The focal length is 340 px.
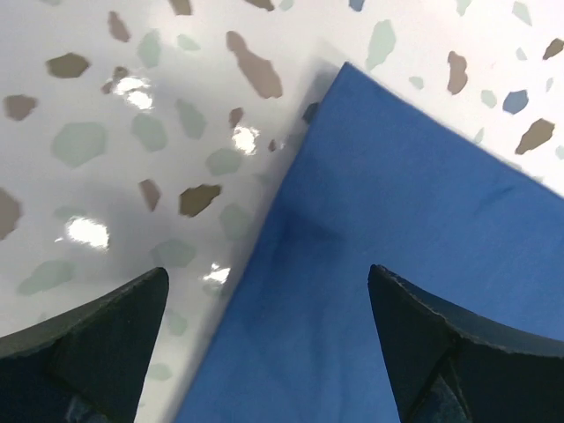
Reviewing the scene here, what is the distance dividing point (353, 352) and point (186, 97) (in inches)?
6.19

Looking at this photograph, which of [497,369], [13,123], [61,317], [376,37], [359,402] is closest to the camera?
[497,369]

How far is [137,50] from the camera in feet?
0.416

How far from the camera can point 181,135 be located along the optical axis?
0.139 meters

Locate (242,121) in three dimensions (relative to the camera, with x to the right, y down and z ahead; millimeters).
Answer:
(-19, -39, 144)

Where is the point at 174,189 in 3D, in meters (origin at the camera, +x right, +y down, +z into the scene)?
(-0.048, -0.011, 0.145)

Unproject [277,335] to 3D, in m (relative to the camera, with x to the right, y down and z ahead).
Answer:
(-0.005, 0.063, 0.178)

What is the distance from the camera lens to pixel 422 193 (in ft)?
0.571

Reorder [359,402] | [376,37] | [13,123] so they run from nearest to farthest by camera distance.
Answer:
[13,123], [376,37], [359,402]

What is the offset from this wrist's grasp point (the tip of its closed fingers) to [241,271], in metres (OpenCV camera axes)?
(-0.014, 0.003, 0.015)

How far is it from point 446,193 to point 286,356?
0.120 meters

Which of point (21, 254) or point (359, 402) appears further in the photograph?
point (359, 402)

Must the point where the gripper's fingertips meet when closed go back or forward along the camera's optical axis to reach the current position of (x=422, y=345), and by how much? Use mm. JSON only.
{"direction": "back", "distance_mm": 56}

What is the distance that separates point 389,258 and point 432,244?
0.026 m

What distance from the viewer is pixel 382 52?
0.150 meters

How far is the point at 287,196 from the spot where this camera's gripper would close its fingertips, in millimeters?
35

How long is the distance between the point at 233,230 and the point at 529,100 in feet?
0.542

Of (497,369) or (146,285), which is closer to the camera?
(497,369)

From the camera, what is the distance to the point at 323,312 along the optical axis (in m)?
0.181

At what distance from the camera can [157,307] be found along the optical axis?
0.439 ft

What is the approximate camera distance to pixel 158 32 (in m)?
0.127

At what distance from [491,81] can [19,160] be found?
21.0 centimetres

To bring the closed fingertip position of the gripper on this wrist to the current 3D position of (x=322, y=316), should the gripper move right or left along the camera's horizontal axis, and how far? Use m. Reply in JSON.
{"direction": "right", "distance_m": 0.027}

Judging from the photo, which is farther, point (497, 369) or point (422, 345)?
point (422, 345)

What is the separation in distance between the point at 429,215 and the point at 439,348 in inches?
4.28

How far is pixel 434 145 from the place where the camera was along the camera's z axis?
0.550 feet

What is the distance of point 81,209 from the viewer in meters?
0.138
